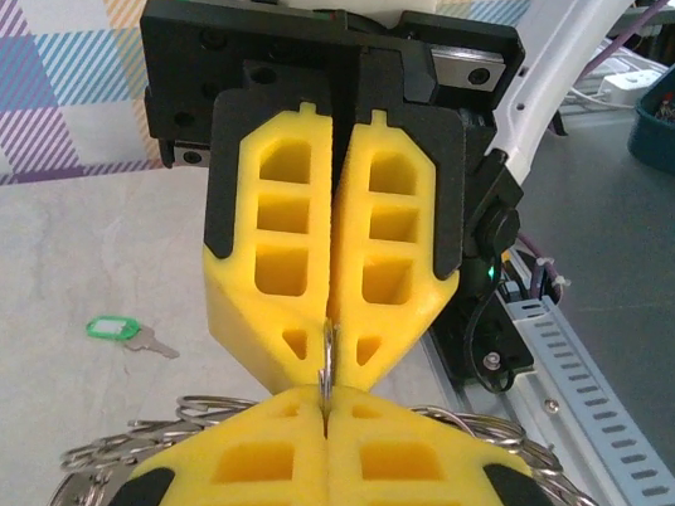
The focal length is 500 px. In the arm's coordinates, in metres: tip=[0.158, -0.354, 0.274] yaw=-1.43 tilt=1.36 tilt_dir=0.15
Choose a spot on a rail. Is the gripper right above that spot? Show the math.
Rail: at (582, 389)
Spot straight below the gripper: below the picture
Offset right in the picture ~ 0.191 m
Offset up in the picture ~ 0.170 m
Picture right, in the arm's axes = (cos(yaw), sin(yaw)) = (cos(-1.43), sin(-1.43)) = (0.140, -0.990)
Picture up, in the arm's axes = (-sin(yaw), cos(yaw)) = (0.990, 0.140)
Move = offset right * picture right + offset up * picture up = 0.191 * (0.140, -0.990) + 0.170 * (0.990, 0.140) = (0.195, -0.165) m
New position = tip + move = (0.158, -0.354) + (0.195, -0.165) = (0.353, -0.519) m
Length of the move = sqrt(0.195**2 + (-0.165)**2) = 0.255 m
Lined up (within 0.02 m)? 0.255 >= 0.02, so no
